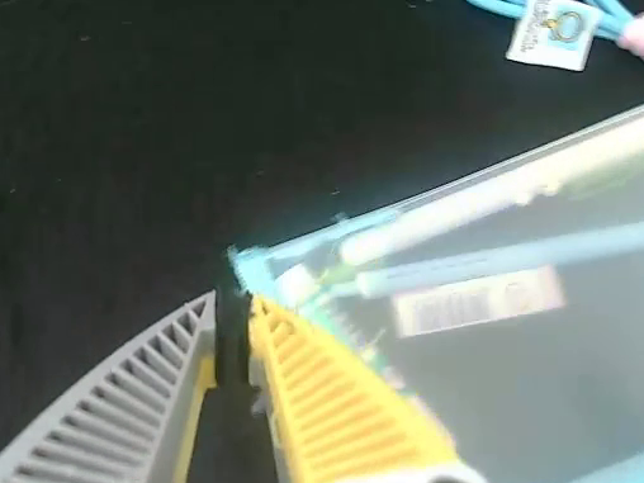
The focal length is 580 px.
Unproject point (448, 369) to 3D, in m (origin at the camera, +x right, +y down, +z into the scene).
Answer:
(0.045, 0.046, 0.214)

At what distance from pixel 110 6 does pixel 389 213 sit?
0.537ft

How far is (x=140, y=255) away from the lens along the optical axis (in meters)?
0.23

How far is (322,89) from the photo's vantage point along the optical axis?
0.823 ft

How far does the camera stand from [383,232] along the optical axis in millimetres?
227

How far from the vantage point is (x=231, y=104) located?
0.819 feet

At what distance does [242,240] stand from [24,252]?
9.1 centimetres

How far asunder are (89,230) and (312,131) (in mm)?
103

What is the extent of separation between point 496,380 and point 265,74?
0.16 metres

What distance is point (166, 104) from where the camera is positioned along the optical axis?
250mm

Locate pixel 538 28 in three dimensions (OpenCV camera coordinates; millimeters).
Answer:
(93, -92, 256)

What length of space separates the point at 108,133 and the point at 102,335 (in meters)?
0.09

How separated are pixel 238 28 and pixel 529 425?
20.2cm

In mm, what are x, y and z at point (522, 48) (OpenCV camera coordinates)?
(86, -83, 254)

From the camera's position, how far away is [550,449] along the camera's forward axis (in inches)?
8.22

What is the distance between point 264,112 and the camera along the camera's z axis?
0.25m

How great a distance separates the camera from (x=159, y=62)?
0.26 m

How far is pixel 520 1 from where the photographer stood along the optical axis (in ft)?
0.84
